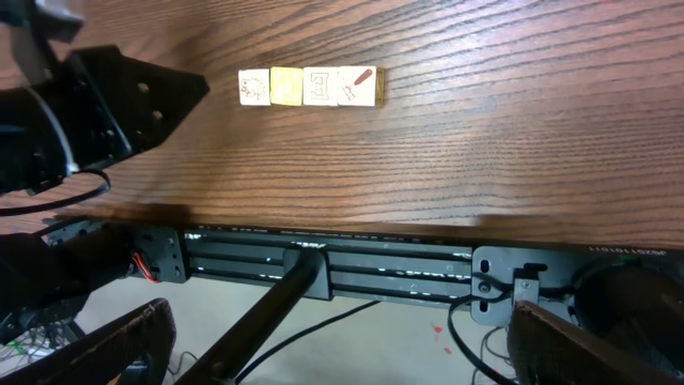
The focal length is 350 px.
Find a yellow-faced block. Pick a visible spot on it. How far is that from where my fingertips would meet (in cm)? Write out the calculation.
Where the fingertips would meet: at (338, 318), depth ≈ 9.5 cm
Yellow-faced block: at (285, 76), depth ≈ 28.9 cm
Forward = object depth − fingertip depth = 28.9 − 9.5 = 19.4 cm
Right of the fingertips ≈ -4.4 cm
Down from the fingertips ≈ -13.0 cm
Distance = √(forward² + right² + down²) = √(19.4² + (-4.4)² + (-13.0)²) = 23.8 cm
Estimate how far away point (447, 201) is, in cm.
29.8
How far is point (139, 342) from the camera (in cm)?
7.9
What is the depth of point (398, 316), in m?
0.342
